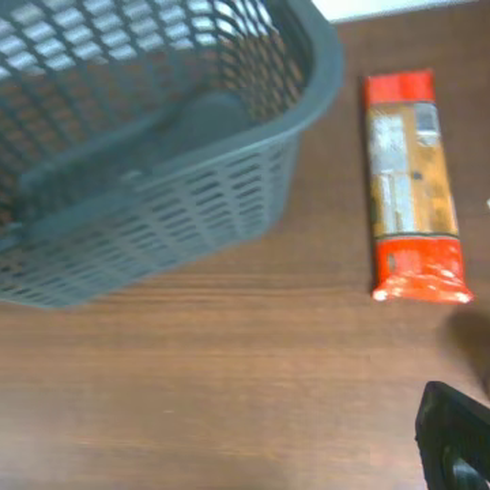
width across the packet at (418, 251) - 87 millimetres
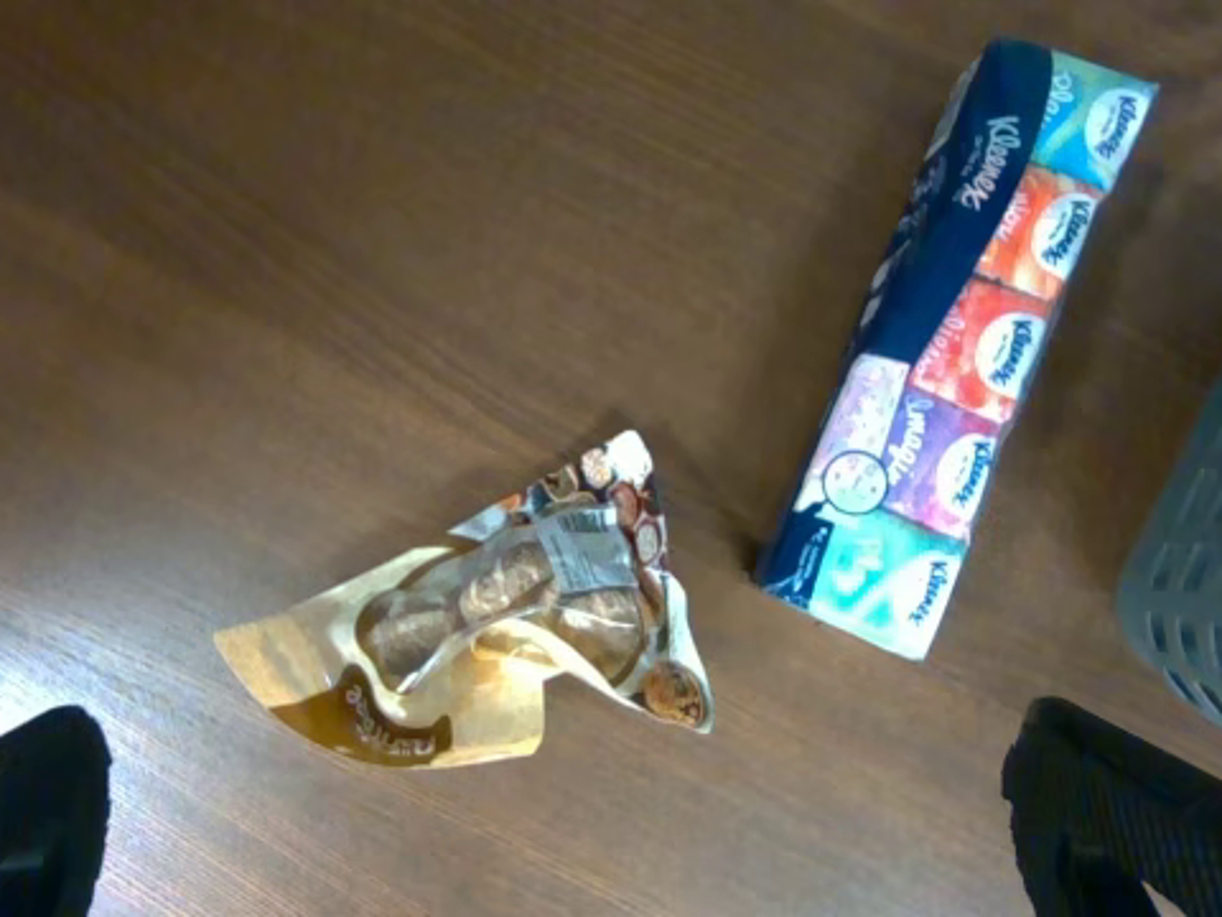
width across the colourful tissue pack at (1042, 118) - 75 millimetres
